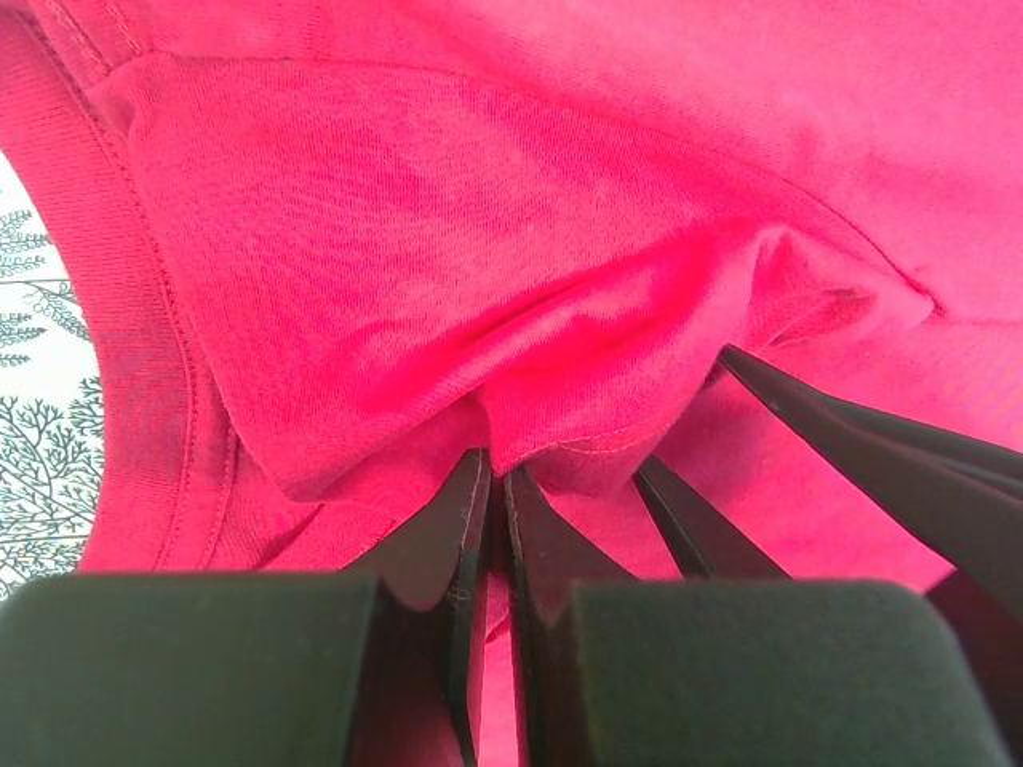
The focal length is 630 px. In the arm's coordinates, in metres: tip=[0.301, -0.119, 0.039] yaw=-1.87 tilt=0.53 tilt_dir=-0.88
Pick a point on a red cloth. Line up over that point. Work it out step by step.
Red cloth: pixel (378, 238)
Spot straight below the gripper: (475, 433)
Error right in the picture ≈ -0.020 m
Error up in the picture ≈ 0.051 m
Picture right, in the arm's axes = (cos(yaw), sin(yaw)) = (cos(-1.87), sin(-1.87)) = (-0.295, -0.956)
Picture up, in the arm's axes = (-sin(yaw), cos(yaw)) = (0.956, -0.295)
Move = error right × picture right + error up × picture up = -0.020 × (-0.295, -0.956) + 0.051 × (0.956, -0.295) = (0.055, 0.004) m
New position = tip + move = (0.301, -0.119) + (0.055, 0.004) = (0.356, -0.115) m
Distance to move = √(0.055² + 0.004²) = 0.055 m
Lined up already (within 0.02 m)? 0.055 ≥ 0.02, so no
